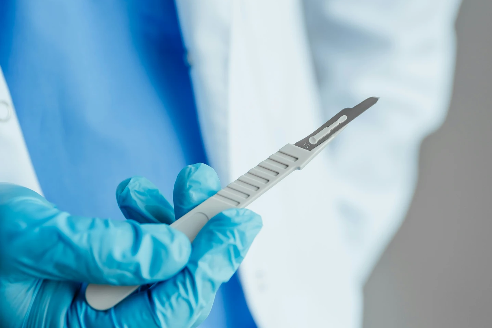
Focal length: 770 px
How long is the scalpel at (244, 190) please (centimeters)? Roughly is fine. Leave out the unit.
14
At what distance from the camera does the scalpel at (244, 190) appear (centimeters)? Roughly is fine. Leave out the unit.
29
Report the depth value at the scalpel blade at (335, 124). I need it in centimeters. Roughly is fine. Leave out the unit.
31
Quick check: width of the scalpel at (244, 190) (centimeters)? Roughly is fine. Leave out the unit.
1
